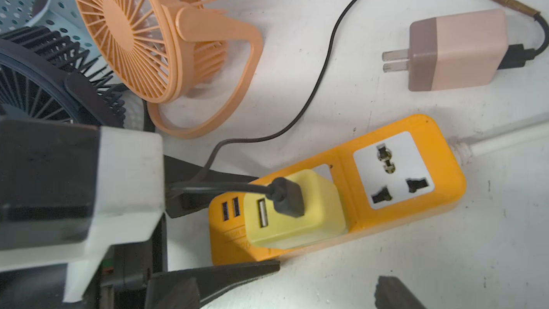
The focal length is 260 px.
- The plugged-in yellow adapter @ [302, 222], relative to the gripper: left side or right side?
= right
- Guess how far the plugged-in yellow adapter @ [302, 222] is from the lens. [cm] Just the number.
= 11.7
